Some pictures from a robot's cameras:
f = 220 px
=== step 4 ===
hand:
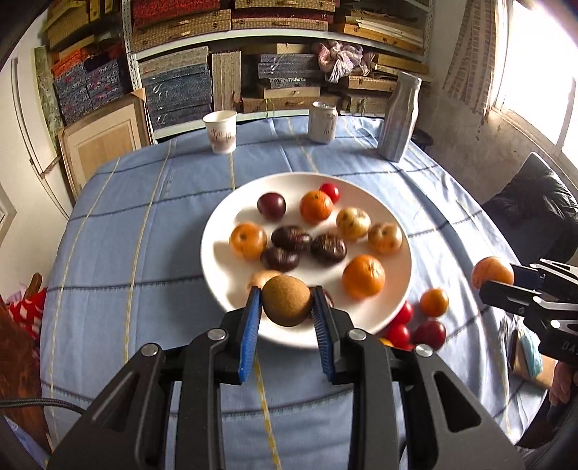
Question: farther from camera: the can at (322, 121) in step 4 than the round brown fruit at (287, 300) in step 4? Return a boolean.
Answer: True

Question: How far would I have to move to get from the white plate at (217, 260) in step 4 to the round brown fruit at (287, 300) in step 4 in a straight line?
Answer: Approx. 15.7 cm

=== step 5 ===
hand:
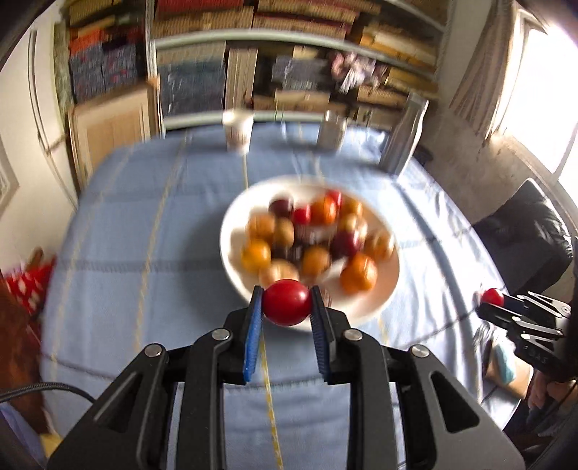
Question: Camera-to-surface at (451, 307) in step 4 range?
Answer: Approx. 22.8 cm

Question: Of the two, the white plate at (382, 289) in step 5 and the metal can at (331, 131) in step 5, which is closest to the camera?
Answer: The white plate

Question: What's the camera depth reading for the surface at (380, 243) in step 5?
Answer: Approx. 29.7 cm

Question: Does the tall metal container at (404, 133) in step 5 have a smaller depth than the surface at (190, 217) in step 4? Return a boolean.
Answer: False

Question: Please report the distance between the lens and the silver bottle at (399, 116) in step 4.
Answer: Approx. 37.2 cm

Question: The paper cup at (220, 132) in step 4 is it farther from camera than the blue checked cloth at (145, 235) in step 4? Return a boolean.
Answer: True

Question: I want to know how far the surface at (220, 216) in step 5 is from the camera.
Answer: Approx. 34.8 cm

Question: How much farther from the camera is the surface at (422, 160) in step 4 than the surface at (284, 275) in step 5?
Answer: 20.3 cm

